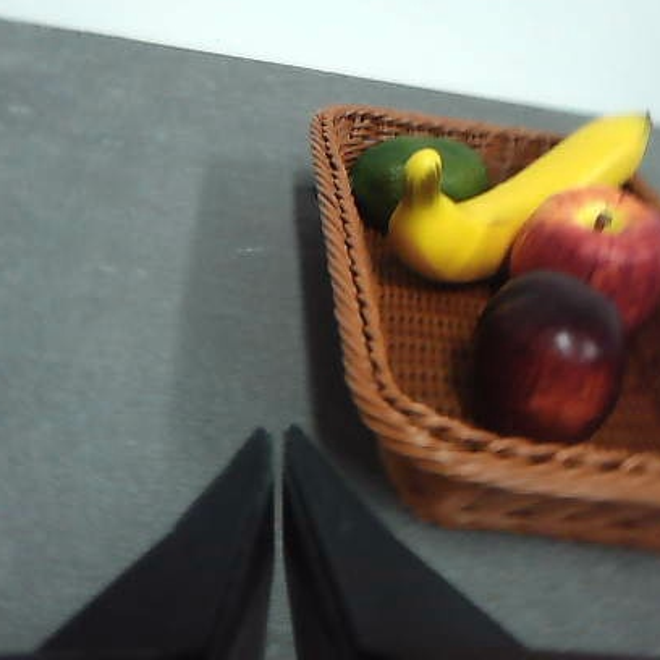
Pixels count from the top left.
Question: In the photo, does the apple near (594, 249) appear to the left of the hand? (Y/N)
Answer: N

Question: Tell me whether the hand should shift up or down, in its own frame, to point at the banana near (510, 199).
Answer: Down

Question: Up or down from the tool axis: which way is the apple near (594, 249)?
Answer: Down

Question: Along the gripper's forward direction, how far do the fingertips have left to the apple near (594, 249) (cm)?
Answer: Roughly 20.3cm

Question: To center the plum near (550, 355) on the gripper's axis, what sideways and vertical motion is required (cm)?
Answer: Right: 9.9cm; down: 5.2cm

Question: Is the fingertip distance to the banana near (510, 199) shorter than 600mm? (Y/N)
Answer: Y

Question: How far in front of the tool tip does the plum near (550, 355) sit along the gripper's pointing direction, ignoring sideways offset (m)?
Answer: Roughly 0.139m

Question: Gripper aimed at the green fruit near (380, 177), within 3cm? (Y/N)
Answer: N

